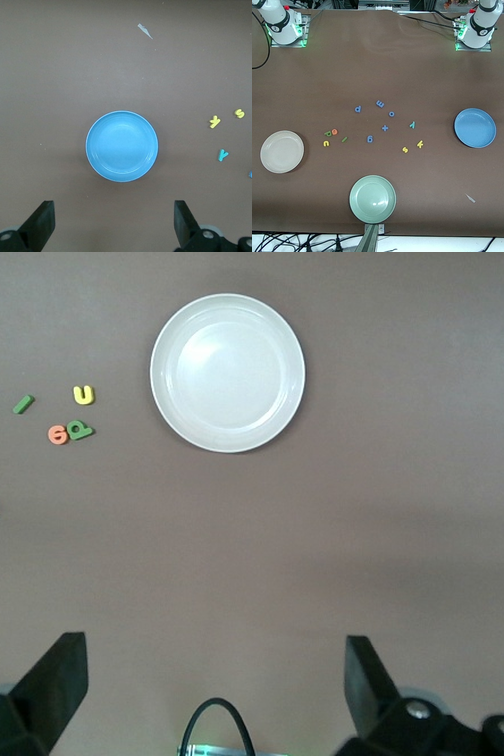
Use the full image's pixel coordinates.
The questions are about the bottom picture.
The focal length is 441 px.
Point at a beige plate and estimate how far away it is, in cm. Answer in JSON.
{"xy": [226, 374], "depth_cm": 58.2}
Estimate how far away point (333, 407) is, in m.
0.59
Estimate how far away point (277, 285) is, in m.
0.56
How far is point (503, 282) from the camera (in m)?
0.55
